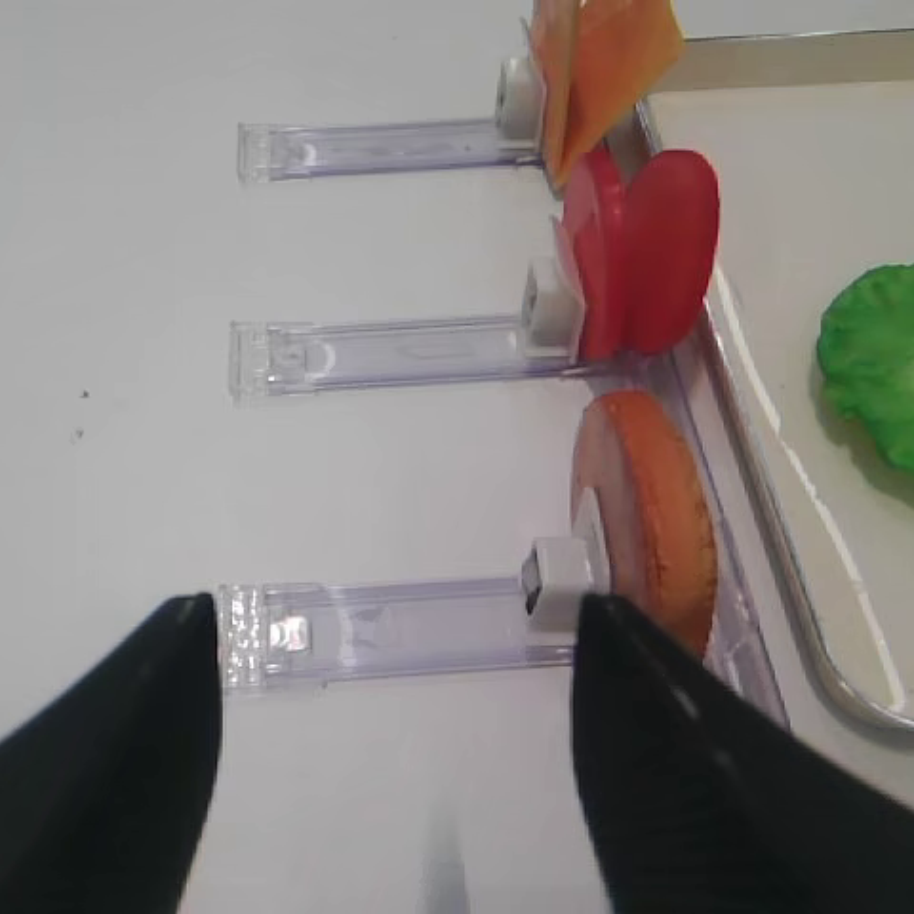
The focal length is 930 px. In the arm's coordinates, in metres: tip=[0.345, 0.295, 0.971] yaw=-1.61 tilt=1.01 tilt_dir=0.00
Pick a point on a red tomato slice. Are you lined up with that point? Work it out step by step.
Red tomato slice: pixel (675, 191)
Going straight down, the gripper lands at: (429, 897)
Gap right in the image: about 0.094 m
Gap up in the image: about 0.204 m
Image right, in the arm's axes = (cos(yaw), sin(yaw)) = (cos(-1.61), sin(-1.61)) = (-0.039, -0.999)
Image up, in the arm's axes = (-sin(yaw), cos(yaw)) = (0.999, -0.039)
Move = gap right * image right + gap up * image up = 0.094 * (-0.039, -0.999) + 0.204 * (0.999, -0.039) = (0.200, -0.102) m
Target = tip + move = (0.345, 0.295) + (0.200, -0.102) = (0.545, 0.193) m
Length of the move = sqrt(0.200^2 + (-0.102)^2) = 0.225 m
Lined up (within 0.02 m)? 0.225 >= 0.02, so no
